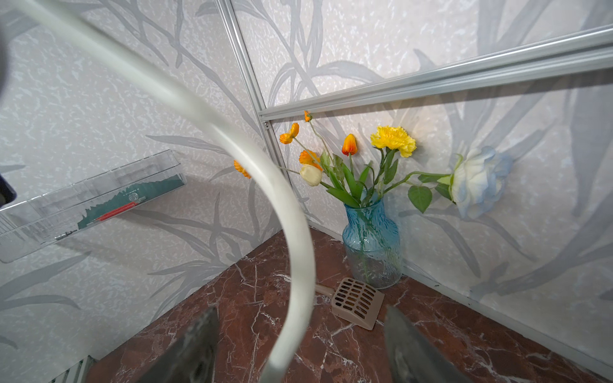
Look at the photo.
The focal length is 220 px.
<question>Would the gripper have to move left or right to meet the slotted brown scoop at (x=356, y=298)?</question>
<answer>right</answer>
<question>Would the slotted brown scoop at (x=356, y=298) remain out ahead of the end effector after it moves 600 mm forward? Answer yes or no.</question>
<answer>no</answer>
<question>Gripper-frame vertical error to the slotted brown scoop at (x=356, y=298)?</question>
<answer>down by 310 mm</answer>
